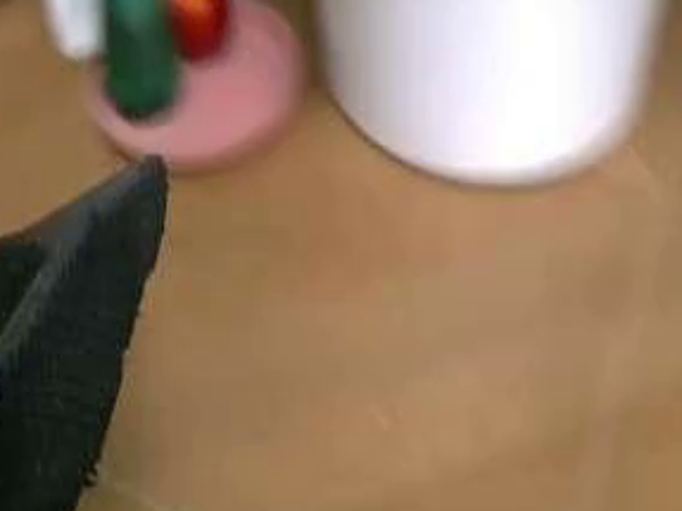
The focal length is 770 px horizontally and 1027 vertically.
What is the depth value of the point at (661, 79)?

77.9cm

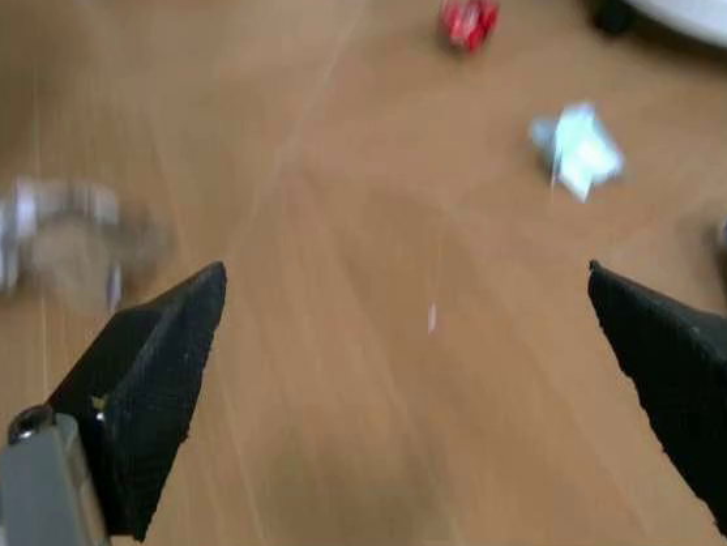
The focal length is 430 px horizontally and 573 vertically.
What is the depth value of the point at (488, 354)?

43.2cm

